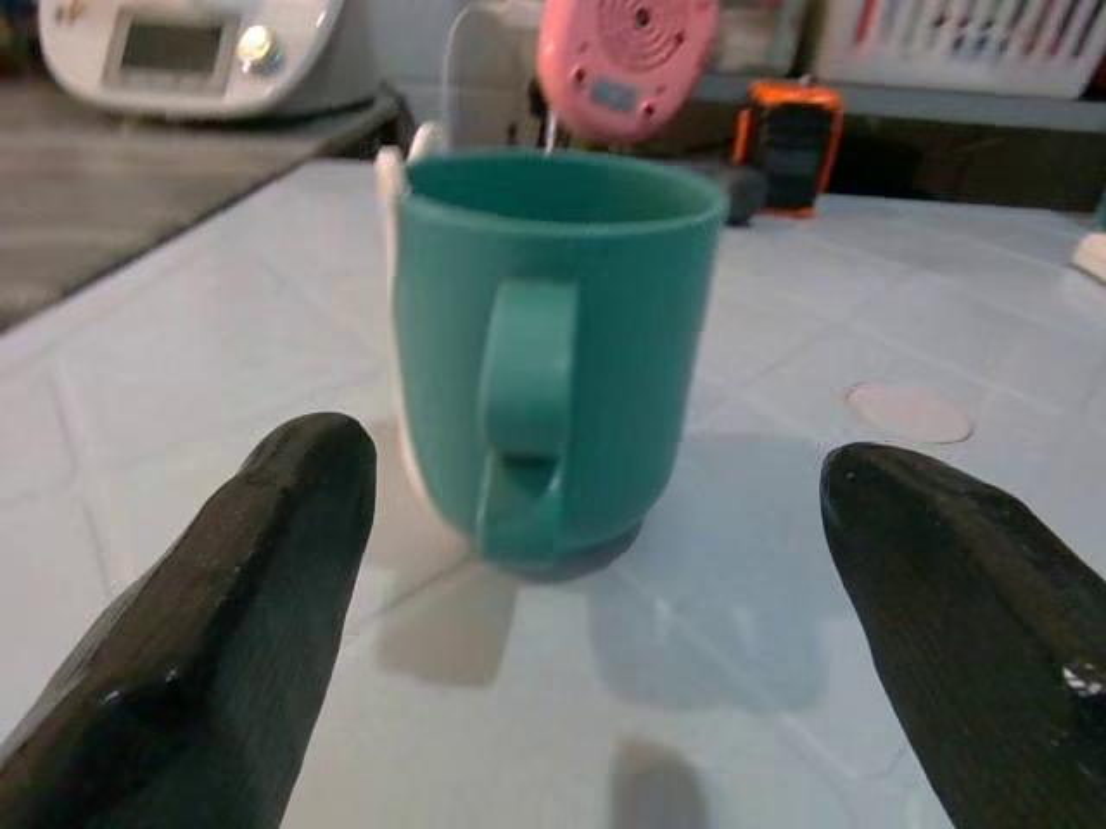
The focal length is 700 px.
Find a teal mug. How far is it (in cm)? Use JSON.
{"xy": [550, 284], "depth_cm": 13.2}
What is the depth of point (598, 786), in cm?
13.9
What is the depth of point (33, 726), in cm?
5.4
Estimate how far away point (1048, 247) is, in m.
0.498
